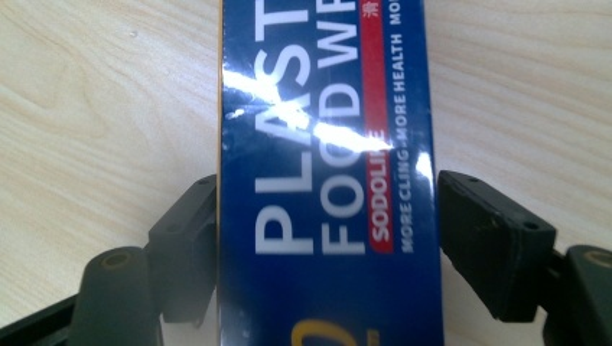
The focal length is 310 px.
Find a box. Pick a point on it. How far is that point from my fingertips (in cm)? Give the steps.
Where the fingertips would meet: at (330, 191), depth ≈ 11.2 cm
Box: at (329, 253), depth ≈ 7.0 cm
Ahead = object depth - fingertip depth = 7.0 - 11.2 = -4.2 cm
Right of the fingertips ≈ -0.3 cm
Down from the fingertips ≈ 1.1 cm
Distance = √(ahead² + right² + down²) = √((-4.2)² + (-0.3)² + 1.1²) = 4.4 cm
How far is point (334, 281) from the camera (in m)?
0.07
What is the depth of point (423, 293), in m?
0.07
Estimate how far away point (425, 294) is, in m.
0.07
